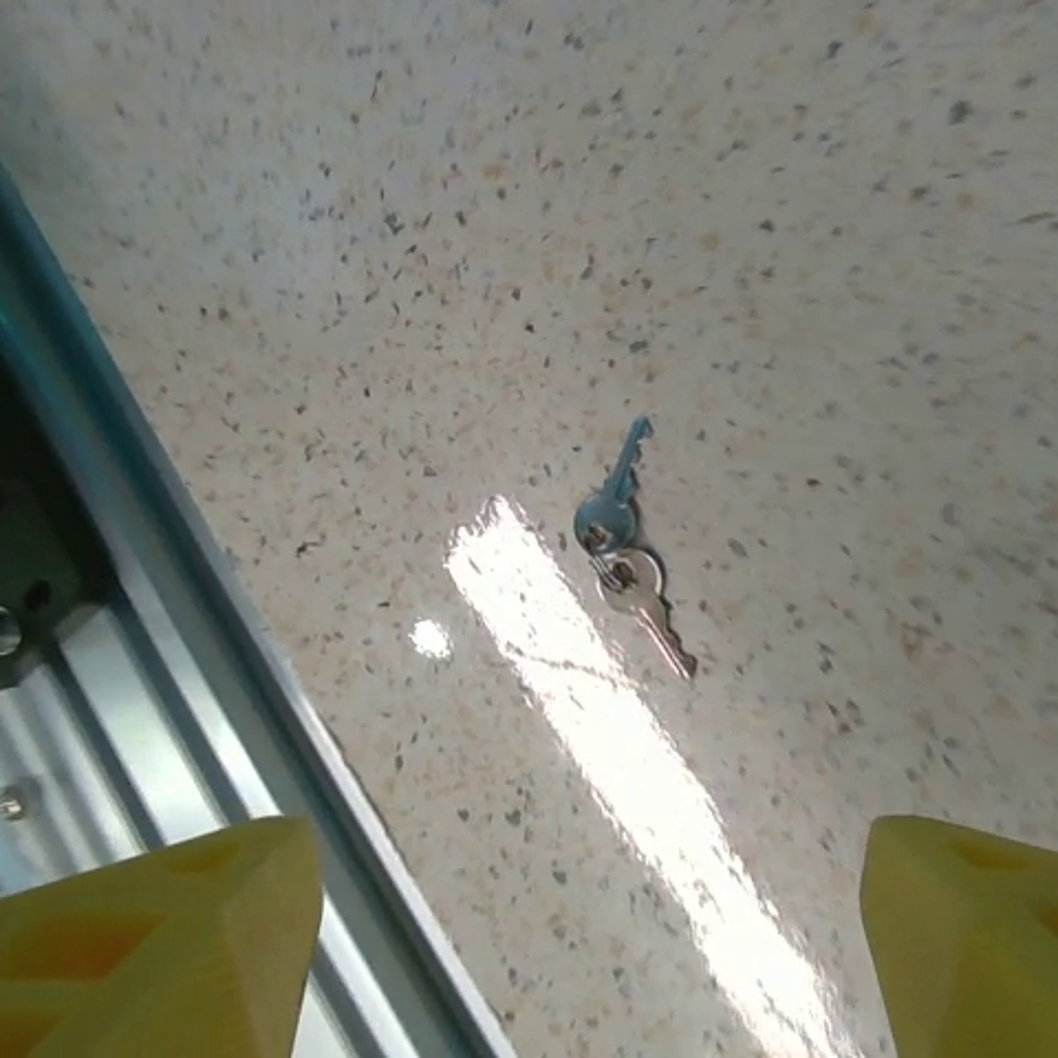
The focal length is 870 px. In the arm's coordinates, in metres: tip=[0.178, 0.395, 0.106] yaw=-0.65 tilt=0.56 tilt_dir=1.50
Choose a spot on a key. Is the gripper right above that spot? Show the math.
Key: pixel (646, 611)
Spot straight below the gripper: (732, 704)
Gap right in the image ~ -0.017 m
Gap up in the image ~ 0.019 m
Image right, in the arm's axes = (cos(yaw), sin(yaw)) = (cos(-0.65), sin(-0.65)) = (0.796, -0.605)
Image up, in the arm's axes = (-sin(yaw), cos(yaw)) = (0.605, 0.796)
Move = gap right * image right + gap up * image up = -0.017 * (0.796, -0.605) + 0.019 * (0.605, 0.796) = (-0.002, 0.025) m
New position = tip + move = (0.178, 0.395) + (-0.002, 0.025) = (0.176, 0.420) m
Length of the move = sqrt((-0.002)**2 + 0.025**2) = 0.025 m
Lined up (within 0.02 m)? 0.025 >= 0.02, so no
